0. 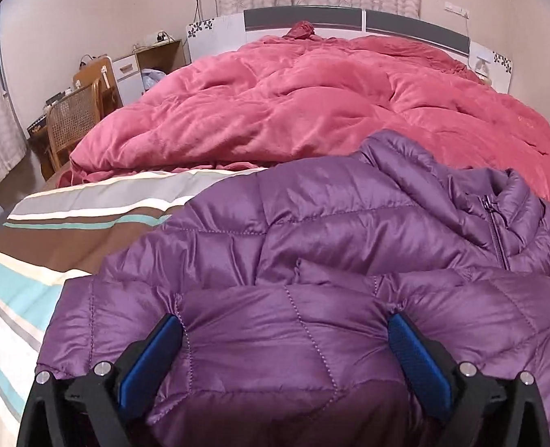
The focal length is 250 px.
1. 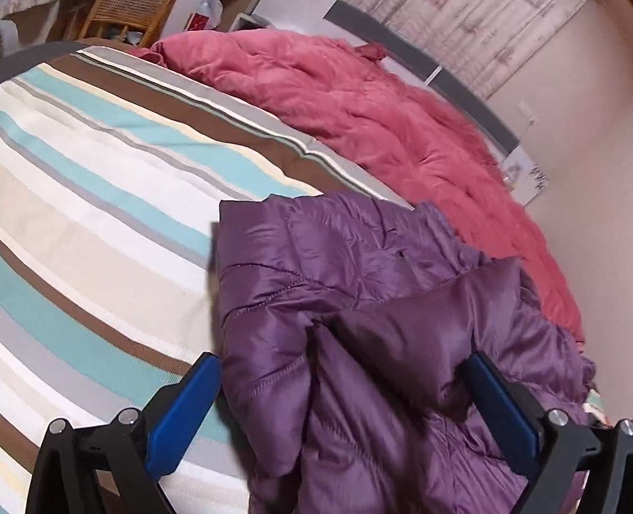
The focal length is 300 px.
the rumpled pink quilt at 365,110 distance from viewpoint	63.4 centimetres
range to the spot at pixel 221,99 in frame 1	31.8 centimetres
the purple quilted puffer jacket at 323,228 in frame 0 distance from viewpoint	12.4 centimetres
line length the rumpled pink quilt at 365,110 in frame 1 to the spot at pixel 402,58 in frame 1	168.6 centimetres
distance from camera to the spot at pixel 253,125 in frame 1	30.7 centimetres
